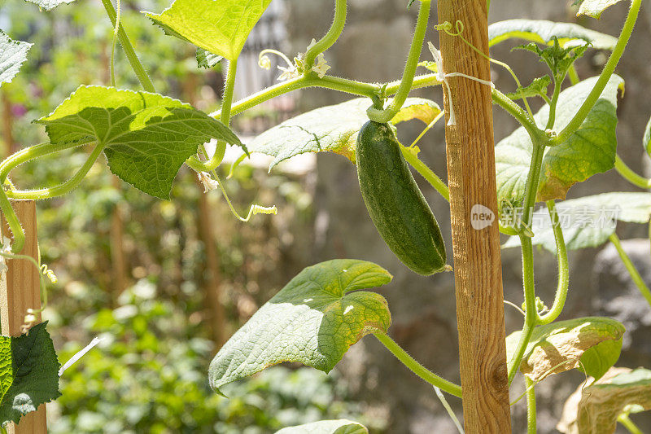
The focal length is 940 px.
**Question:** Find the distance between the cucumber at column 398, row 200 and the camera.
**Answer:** 763 mm.

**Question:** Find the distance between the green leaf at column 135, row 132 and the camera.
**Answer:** 727 mm.

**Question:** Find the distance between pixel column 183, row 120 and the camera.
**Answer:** 698 mm.

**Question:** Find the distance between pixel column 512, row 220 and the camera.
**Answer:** 834 mm.

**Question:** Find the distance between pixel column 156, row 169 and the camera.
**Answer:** 763 mm.

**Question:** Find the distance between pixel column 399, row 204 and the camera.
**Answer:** 763 mm.

